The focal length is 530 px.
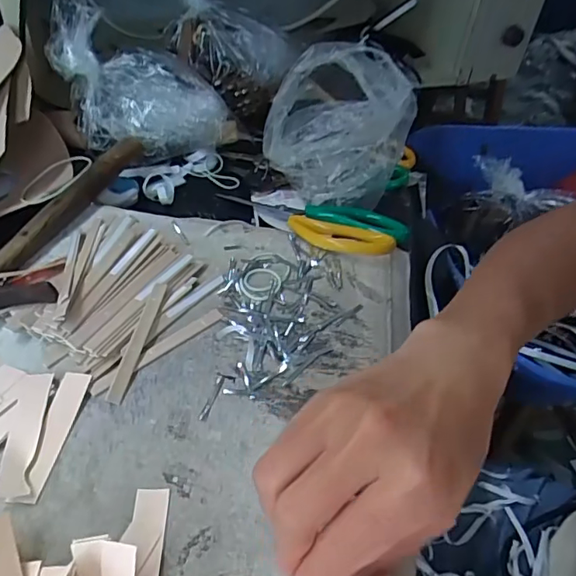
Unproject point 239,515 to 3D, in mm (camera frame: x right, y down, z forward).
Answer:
(-27, 128, 298)

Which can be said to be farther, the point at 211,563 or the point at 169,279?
the point at 169,279

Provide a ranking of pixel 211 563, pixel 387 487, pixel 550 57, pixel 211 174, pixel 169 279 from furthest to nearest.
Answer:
pixel 550 57 > pixel 211 174 > pixel 169 279 > pixel 211 563 > pixel 387 487

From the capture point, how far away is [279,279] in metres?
0.426

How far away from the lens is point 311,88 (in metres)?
0.492

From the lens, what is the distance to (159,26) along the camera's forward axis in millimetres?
814

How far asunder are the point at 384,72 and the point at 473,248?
36.8 centimetres

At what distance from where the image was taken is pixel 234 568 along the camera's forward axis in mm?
278

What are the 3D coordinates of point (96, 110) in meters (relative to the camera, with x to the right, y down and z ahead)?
(-0.190, -0.176, 0.526)

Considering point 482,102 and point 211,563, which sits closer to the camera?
point 211,563

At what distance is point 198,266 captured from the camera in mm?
428

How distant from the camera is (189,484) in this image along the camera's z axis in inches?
12.12

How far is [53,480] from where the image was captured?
1.000ft

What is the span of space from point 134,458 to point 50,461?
49mm

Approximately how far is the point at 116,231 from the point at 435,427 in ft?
1.012

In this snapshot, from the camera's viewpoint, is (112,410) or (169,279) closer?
(112,410)

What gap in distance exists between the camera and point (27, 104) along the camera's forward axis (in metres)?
0.474

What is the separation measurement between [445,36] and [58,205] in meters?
0.572

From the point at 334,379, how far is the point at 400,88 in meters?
0.274

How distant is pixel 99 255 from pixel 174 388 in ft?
0.409

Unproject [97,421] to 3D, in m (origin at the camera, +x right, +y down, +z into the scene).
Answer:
(-0.119, 0.084, 0.331)

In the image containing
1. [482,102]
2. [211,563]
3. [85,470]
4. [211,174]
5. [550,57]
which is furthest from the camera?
[550,57]

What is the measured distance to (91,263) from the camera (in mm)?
399
